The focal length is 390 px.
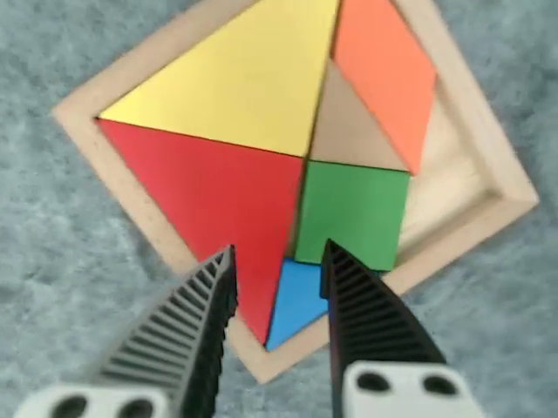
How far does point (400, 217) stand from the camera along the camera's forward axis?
139 millimetres

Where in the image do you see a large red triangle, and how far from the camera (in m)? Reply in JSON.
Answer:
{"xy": [205, 186], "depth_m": 0.135}

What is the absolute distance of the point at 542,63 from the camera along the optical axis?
142 mm

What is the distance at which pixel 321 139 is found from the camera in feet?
0.439

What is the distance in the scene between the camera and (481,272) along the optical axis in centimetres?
15.2

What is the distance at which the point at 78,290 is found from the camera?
14.7 cm

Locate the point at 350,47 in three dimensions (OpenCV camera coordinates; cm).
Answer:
(2.4, -5.3, 12.9)

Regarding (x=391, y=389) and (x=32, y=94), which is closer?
(x=391, y=389)

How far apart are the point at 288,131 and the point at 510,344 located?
122mm

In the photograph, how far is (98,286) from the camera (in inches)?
5.79

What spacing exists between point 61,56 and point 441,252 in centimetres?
15.0

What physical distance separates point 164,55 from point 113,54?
22mm

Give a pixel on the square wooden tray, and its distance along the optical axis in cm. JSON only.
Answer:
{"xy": [77, 116], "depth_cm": 13.0}

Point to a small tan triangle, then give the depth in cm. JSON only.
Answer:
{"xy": [350, 131], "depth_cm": 13.4}

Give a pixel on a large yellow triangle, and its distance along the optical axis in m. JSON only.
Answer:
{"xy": [236, 78], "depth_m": 0.130}

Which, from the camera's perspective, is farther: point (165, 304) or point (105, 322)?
point (105, 322)

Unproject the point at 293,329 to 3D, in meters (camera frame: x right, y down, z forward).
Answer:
(0.006, 0.044, 0.145)

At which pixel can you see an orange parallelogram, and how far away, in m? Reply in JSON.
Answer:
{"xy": [384, 70], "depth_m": 0.131}

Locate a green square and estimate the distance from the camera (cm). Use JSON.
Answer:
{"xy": [357, 213], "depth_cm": 13.8}

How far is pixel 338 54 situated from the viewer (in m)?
0.130

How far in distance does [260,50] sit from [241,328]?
0.097m

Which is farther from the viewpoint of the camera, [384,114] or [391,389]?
[384,114]

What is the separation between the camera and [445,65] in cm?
13.2
